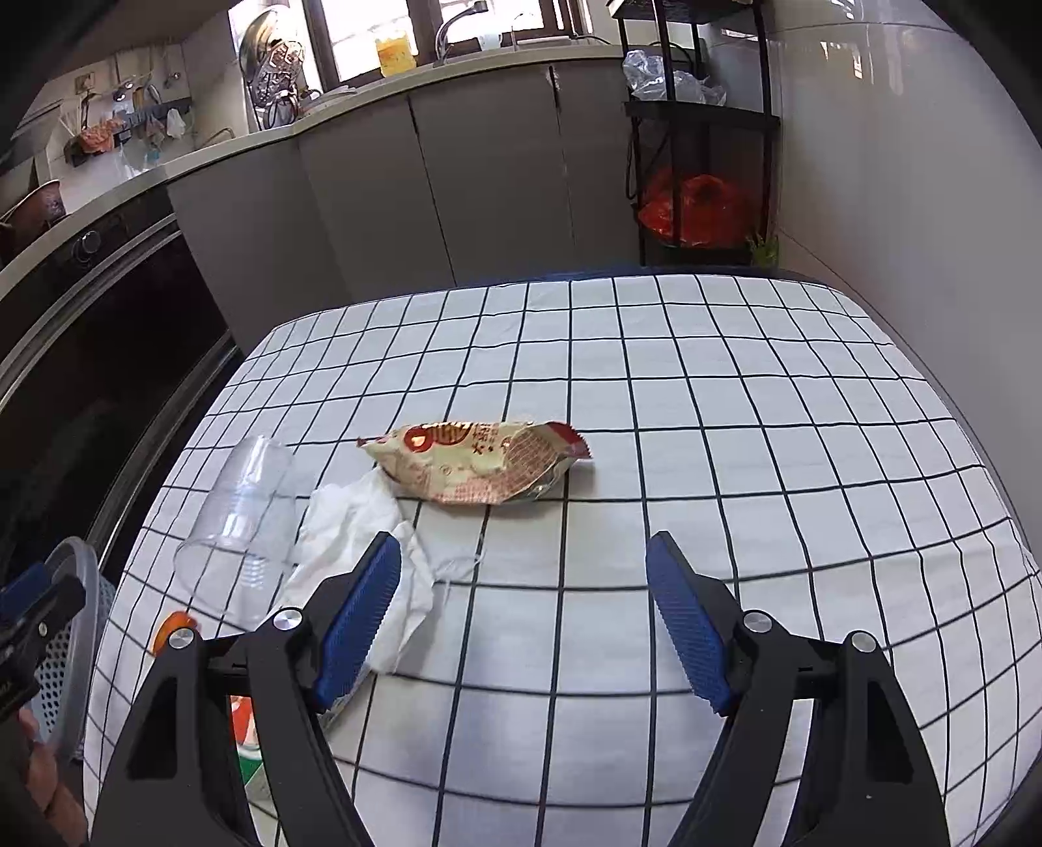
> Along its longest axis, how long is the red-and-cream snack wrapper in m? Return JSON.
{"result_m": 0.10}
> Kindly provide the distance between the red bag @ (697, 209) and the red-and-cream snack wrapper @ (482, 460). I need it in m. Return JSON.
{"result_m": 0.65}
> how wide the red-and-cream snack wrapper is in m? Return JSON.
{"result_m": 0.04}
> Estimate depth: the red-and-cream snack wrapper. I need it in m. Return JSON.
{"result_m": 0.21}
